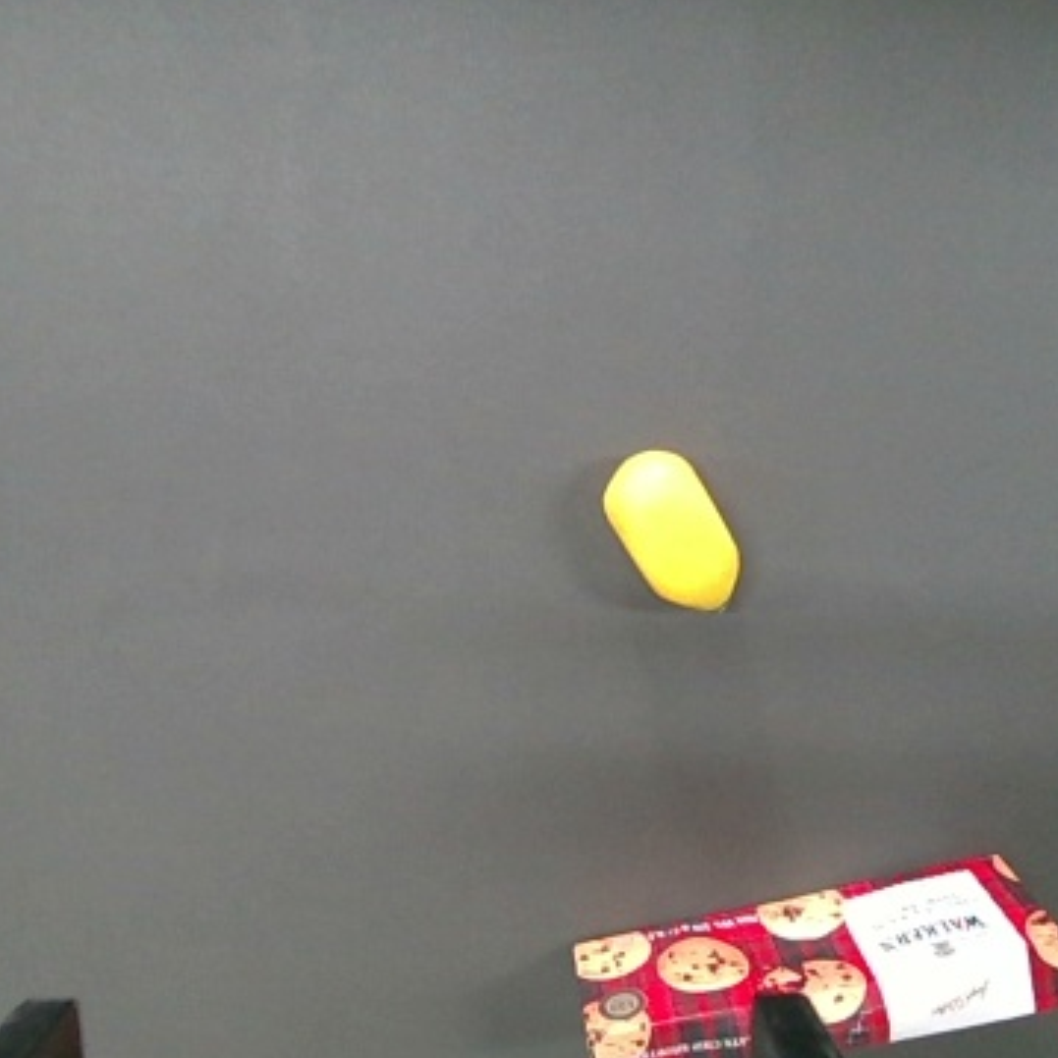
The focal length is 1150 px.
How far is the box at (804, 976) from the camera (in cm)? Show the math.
True span ≈ 25.4 cm
Edges: (585, 1022), (1056, 924)
Apparent span = √((1056 - 585)² + (1022 - 924)²) = 481 px
Depth = focal length · true span / apparent span = 1150 · 25.4 / 481 = 60.7 cm
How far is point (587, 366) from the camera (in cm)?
55.6
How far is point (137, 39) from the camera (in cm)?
51.9
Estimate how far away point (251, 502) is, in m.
0.572
